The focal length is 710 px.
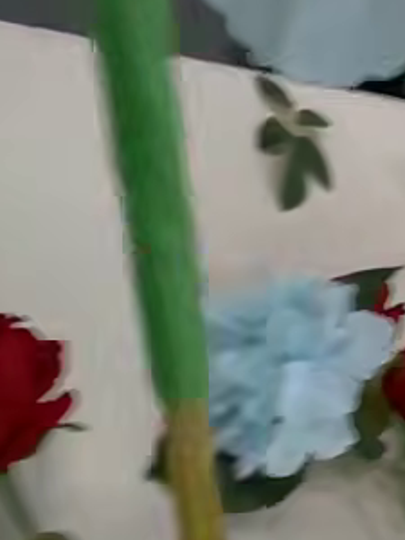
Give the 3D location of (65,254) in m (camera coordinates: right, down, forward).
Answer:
(-0.082, -0.008, 0.436)

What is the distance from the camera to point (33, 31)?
0.52m

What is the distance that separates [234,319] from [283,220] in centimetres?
19.7

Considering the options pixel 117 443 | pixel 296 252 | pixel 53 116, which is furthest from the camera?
pixel 296 252

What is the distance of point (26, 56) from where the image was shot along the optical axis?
1.658ft

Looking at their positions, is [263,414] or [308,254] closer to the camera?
[263,414]

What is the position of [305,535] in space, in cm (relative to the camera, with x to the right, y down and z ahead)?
(6.7, 17.3, 43.9)

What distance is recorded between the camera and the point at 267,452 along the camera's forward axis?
37.1 centimetres

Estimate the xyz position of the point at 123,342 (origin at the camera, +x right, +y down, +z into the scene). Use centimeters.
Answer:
(-4.8, 4.5, 42.9)

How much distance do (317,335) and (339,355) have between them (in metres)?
0.02

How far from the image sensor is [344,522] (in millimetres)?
468

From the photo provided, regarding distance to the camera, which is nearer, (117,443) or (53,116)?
(117,443)

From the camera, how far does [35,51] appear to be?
1.688ft

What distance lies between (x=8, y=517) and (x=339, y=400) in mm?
181

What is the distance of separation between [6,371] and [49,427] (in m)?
0.03

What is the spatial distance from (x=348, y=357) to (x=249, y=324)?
67mm

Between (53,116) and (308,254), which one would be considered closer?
(53,116)

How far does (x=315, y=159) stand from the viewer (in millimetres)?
687

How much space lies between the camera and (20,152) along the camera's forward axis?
0.46 m

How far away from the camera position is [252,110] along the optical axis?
666 mm

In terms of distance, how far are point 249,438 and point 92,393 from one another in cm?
9.2

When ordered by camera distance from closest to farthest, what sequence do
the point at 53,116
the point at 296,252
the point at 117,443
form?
the point at 117,443 < the point at 53,116 < the point at 296,252

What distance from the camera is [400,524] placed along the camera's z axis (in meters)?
0.51
